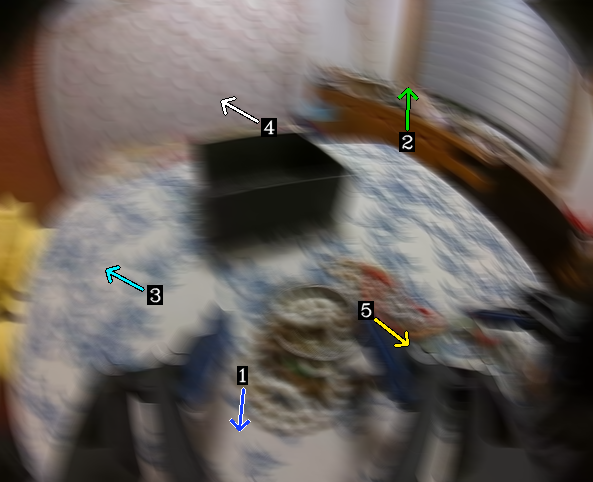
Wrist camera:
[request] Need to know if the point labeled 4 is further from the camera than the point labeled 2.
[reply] Yes
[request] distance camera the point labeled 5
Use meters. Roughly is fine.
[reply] 0.08
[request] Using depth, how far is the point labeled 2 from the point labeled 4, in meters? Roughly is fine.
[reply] 1.53
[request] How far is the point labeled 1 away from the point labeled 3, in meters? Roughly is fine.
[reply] 0.18
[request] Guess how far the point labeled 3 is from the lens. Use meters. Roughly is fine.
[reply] 0.16
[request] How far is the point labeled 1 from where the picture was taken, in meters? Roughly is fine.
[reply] 0.10
